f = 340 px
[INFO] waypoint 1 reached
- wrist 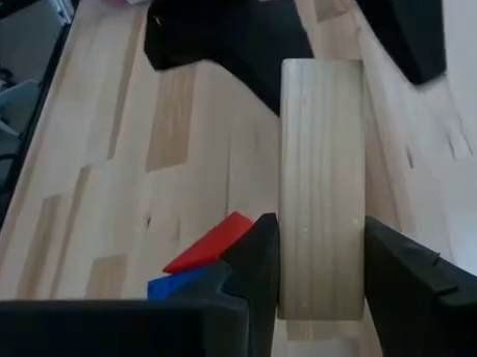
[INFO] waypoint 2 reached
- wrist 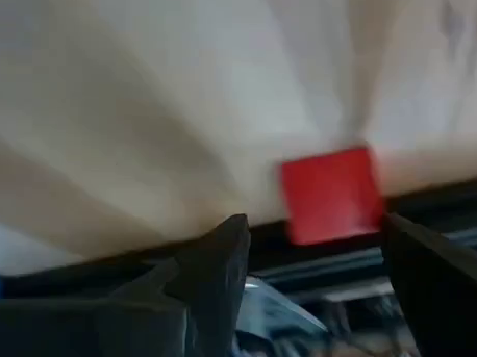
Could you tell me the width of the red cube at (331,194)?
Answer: About 1.2 inches across.
